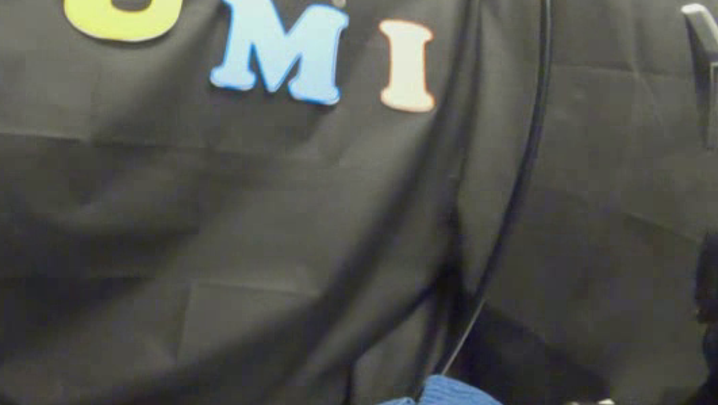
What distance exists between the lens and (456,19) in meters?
1.134

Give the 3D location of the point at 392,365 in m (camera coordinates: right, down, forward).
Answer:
(0.135, 0.526, 1.207)

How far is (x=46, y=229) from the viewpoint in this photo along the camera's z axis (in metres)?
0.715

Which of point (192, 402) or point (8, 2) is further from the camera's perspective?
point (192, 402)

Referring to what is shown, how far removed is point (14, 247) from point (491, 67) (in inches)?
53.24

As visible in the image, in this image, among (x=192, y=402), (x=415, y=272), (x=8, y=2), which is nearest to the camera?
(x=8, y=2)

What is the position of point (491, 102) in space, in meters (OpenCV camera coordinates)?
(0.408, -0.312, 1.196)

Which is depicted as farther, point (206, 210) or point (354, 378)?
point (354, 378)

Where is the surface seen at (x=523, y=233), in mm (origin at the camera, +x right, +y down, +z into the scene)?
(525, 100, 1274)

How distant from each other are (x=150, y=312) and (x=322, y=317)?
1.426ft

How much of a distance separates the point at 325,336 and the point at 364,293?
0.545 feet

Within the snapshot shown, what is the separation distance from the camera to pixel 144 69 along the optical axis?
2.526 feet

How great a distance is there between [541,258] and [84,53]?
133.9cm

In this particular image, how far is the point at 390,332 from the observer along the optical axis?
1.224 m

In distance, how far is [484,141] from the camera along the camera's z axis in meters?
1.194

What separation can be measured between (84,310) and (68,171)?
371mm

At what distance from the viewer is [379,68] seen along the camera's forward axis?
105.6 centimetres

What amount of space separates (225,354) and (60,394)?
440mm

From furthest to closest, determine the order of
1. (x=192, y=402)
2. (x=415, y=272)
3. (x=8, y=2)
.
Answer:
(x=415, y=272), (x=192, y=402), (x=8, y=2)

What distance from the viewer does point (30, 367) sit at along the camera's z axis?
73.8 centimetres

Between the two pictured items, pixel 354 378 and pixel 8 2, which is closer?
pixel 8 2

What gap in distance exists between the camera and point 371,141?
106.7 centimetres

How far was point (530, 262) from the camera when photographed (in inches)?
49.11
